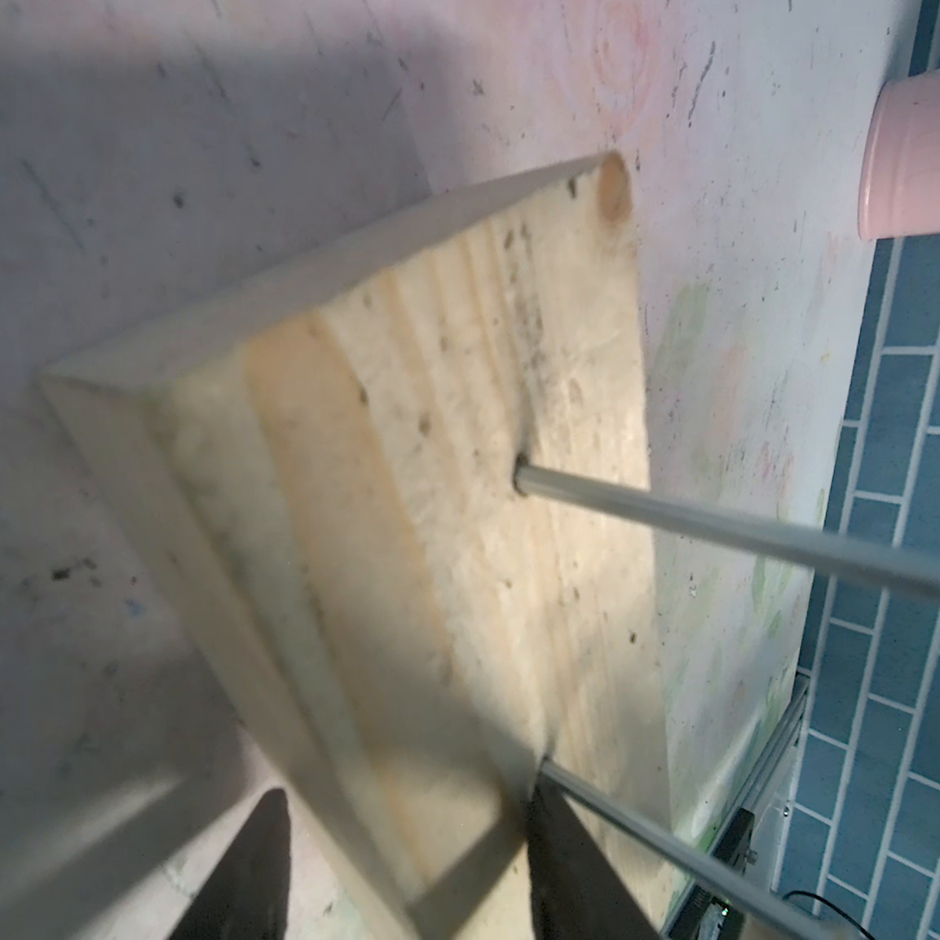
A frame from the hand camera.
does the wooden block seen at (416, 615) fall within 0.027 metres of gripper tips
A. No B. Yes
A
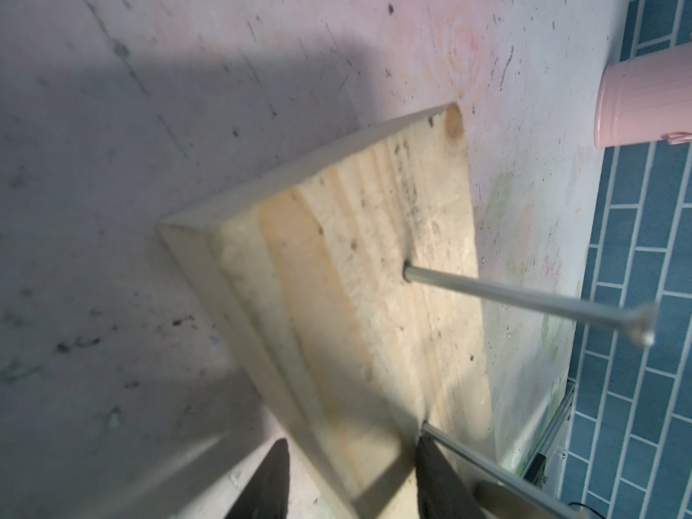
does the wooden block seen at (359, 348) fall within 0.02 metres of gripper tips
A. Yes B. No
B
